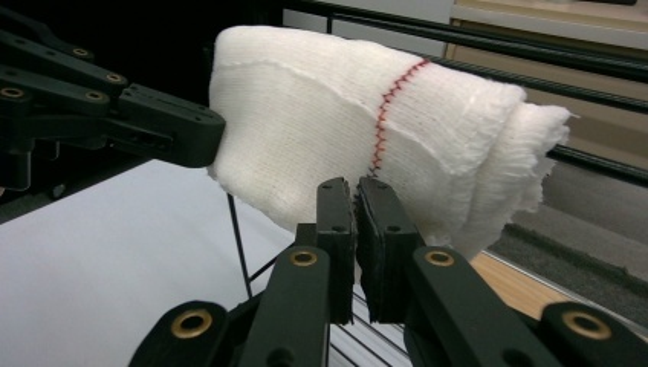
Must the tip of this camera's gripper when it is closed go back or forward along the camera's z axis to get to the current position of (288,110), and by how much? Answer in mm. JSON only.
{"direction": "forward", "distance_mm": 26}

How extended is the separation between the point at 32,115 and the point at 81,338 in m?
0.302

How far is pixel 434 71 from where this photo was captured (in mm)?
118

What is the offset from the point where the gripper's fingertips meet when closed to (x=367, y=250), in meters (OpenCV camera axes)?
(0.003, 0.011, -0.026)

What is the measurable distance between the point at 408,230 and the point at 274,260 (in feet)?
1.083

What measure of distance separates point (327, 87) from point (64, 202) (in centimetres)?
49.5

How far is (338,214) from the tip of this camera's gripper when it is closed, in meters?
0.029

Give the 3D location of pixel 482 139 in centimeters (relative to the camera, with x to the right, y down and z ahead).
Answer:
(5.0, -1.4, 10.5)

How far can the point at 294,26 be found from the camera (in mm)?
1592

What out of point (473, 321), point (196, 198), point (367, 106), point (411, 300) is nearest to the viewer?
point (473, 321)

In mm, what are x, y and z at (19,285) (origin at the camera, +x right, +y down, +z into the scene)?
(-328, 110, 356)

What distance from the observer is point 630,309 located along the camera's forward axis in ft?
3.375

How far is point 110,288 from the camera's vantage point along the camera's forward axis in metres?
0.355

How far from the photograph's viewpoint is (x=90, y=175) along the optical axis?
148.3 cm

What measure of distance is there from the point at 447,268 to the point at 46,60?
16.3cm

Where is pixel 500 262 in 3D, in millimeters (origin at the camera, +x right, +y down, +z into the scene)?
(225, 100, 419)

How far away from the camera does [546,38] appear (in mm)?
1012

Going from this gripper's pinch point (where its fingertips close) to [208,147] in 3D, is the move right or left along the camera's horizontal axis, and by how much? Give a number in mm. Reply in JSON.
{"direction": "left", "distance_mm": 58}

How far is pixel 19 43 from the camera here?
0.131m

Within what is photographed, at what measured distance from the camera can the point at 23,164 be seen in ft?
0.390

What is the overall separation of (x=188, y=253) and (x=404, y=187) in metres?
0.344

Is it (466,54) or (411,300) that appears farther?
(466,54)

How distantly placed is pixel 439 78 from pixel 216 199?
41.0cm

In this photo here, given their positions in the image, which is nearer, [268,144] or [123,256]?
[268,144]

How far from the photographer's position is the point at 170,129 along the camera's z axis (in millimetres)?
132

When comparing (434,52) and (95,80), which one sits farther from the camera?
(434,52)

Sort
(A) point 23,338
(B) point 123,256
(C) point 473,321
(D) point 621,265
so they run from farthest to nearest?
(D) point 621,265 > (B) point 123,256 > (A) point 23,338 > (C) point 473,321
